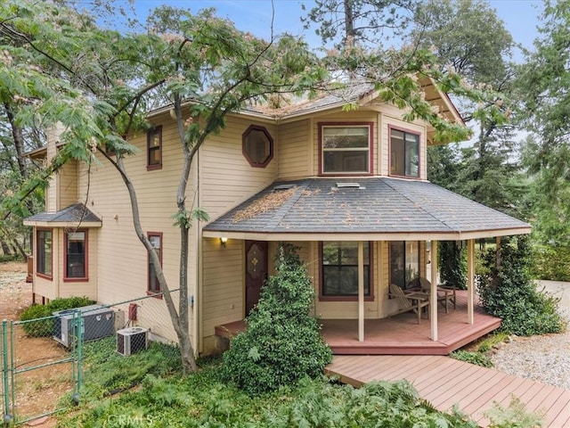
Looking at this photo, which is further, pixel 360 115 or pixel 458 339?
pixel 360 115

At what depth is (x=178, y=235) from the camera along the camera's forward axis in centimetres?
888

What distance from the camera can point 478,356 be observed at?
23.8ft

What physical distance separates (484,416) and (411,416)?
102cm

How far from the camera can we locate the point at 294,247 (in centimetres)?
745

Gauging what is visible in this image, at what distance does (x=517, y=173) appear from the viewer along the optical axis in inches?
727

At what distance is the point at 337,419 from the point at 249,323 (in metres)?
2.74

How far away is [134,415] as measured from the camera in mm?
5113

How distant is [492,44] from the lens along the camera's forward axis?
20500mm

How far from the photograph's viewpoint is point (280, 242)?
749cm

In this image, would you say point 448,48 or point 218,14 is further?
point 448,48

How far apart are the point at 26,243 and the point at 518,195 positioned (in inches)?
1361

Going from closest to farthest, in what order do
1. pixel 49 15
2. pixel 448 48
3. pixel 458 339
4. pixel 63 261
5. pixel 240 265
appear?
pixel 49 15, pixel 458 339, pixel 240 265, pixel 63 261, pixel 448 48

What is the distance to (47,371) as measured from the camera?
8.09 meters

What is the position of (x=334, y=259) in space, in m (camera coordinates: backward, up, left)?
(-9.01, -1.12, -1.24)

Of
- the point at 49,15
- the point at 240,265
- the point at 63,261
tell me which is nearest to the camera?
the point at 49,15

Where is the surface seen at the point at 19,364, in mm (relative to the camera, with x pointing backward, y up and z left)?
(-8484, -3532, 6257)

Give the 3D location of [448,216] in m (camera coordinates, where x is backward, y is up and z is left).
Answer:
(-7.91, -0.05, -3.59)

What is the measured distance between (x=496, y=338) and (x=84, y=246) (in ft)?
40.4

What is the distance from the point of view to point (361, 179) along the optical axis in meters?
9.46

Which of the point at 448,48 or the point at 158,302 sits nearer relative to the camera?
the point at 158,302

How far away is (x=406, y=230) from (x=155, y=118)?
22.5 ft

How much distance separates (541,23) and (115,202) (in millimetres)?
18348
